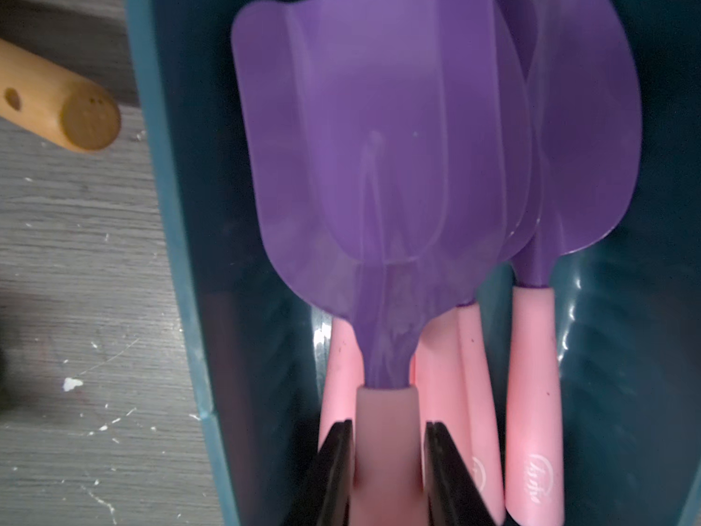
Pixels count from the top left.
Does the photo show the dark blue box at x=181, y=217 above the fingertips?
Yes.

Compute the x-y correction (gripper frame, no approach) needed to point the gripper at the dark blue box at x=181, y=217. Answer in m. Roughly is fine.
The sideways and vertical offset from the gripper's axis to the dark blue box at x=181, y=217 is 0.05 m left and 0.06 m up.

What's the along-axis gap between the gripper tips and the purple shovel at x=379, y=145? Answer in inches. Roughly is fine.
It's 1 in.

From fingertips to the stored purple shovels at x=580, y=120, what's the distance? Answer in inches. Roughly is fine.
approx 5 in

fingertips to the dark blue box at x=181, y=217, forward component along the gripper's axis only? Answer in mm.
I'd say 12 mm.

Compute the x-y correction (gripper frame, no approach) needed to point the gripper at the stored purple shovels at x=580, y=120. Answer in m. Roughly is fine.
The gripper should go 0.07 m right and 0.08 m up.

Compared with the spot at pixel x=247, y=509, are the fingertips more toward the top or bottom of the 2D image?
The fingertips are nearer the top of the 2D image than the spot at pixel x=247, y=509.

